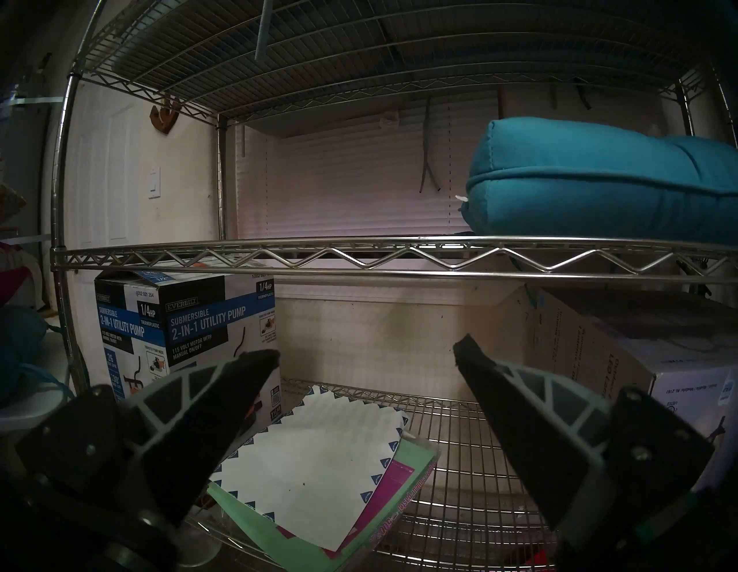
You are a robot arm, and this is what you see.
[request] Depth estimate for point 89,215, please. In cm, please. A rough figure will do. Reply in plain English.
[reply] Estimated at 118 cm.
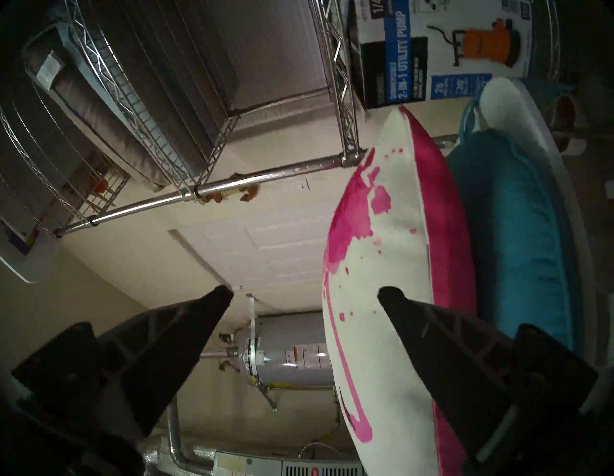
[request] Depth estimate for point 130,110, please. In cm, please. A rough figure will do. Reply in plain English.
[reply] Estimated at 35 cm.
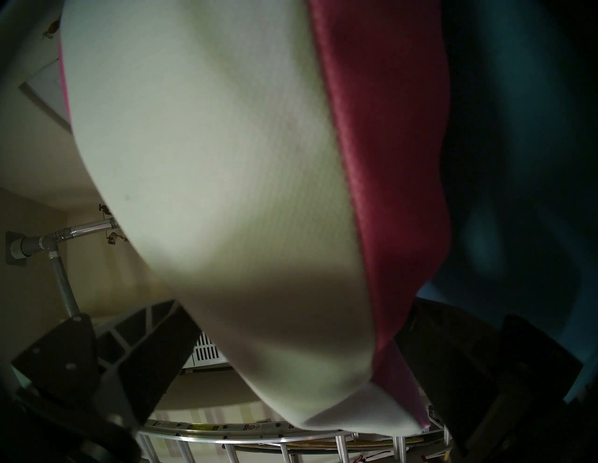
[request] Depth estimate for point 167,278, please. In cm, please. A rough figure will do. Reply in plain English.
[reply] Estimated at 6 cm.
